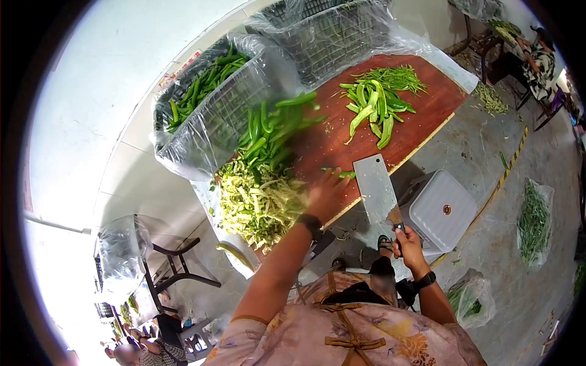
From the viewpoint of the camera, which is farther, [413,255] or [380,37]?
[380,37]

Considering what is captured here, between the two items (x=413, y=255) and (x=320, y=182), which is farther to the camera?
(x=320, y=182)

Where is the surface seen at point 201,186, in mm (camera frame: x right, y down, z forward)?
(-438, -31, 668)

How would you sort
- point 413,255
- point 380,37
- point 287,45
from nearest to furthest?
point 413,255
point 287,45
point 380,37

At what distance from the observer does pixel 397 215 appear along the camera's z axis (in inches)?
17.44

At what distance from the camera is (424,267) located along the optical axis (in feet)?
1.151

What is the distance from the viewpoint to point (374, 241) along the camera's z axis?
1.153 meters

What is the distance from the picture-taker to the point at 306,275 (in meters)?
1.169

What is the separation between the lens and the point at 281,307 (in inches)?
9.96

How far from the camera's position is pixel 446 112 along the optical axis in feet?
1.584

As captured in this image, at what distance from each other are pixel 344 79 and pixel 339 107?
13.4 cm

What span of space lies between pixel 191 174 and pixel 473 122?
1.992 m

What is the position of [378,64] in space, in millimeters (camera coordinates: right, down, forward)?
(266, -503, 565)

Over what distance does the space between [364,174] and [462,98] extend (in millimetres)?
533

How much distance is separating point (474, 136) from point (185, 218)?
8.552ft

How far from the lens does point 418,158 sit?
1.153 m

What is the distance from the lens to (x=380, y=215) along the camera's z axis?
463mm

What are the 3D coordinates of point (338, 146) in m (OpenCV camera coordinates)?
(0.086, -0.140, 0.545)

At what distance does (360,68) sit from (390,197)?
0.499m

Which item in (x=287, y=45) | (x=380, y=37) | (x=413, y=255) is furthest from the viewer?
(x=380, y=37)

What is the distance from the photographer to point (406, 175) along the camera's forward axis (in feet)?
3.715

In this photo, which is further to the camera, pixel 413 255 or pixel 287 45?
pixel 287 45

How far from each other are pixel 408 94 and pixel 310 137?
386mm
